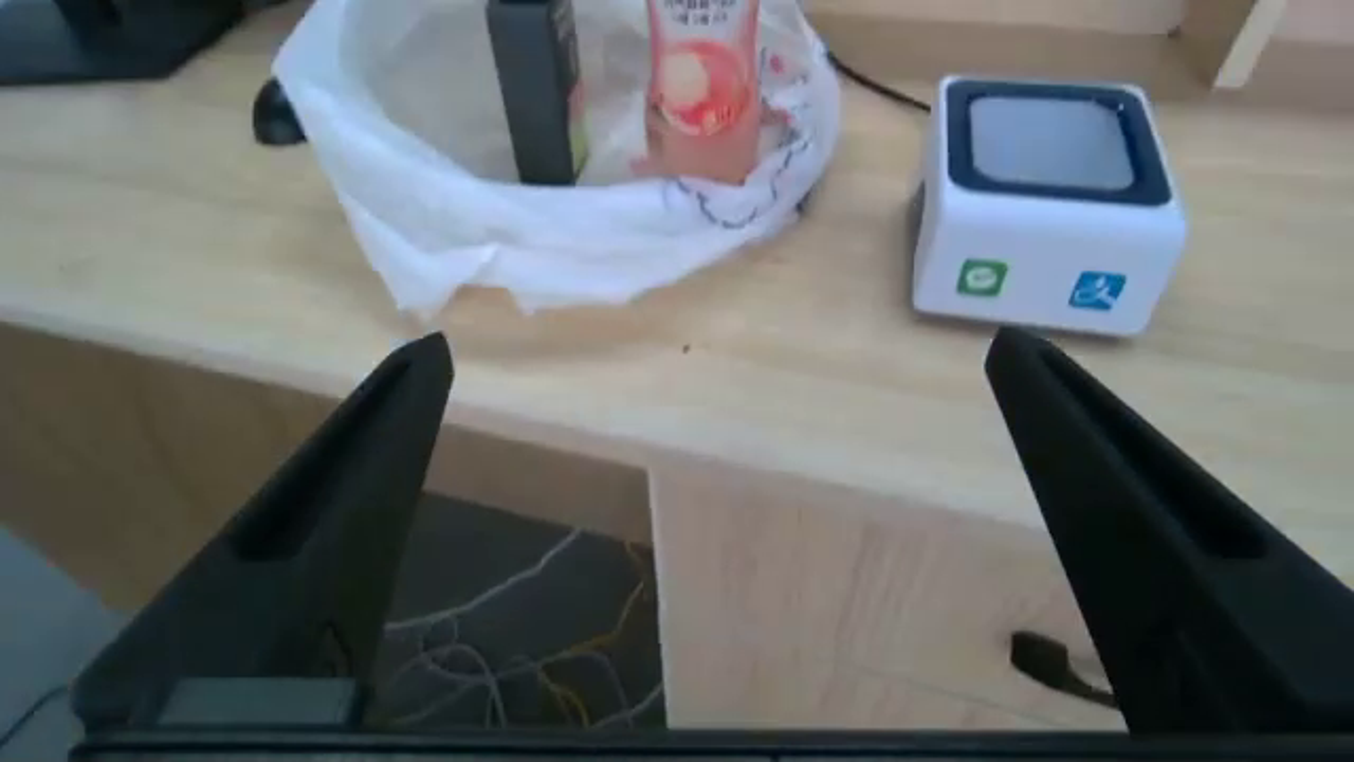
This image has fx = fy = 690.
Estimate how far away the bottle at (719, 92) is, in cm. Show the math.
Physical size: about 5.8 cm
Edges: (648, 92), (758, 92)
Size in the image = 758 - 648 = 110 px
Distance from the camera = focal length * physical size / size in the image = 690 * 5.8 / 110 = 36.4 cm
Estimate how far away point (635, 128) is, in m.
0.445
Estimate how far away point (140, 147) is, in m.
0.463
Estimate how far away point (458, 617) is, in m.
1.216
